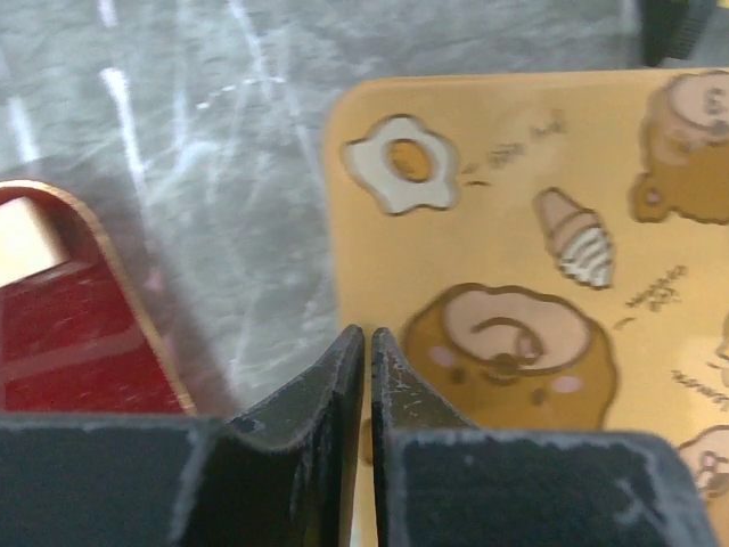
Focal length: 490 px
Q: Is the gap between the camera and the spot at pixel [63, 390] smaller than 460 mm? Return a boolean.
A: true
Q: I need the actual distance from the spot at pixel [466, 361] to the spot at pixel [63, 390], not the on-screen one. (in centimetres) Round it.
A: about 16 cm
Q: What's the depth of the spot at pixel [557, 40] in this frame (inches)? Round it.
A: about 9 in
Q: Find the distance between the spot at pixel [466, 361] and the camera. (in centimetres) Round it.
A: about 16 cm
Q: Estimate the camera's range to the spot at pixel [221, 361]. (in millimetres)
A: about 214 mm
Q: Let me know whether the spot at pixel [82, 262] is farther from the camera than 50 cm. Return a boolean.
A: false
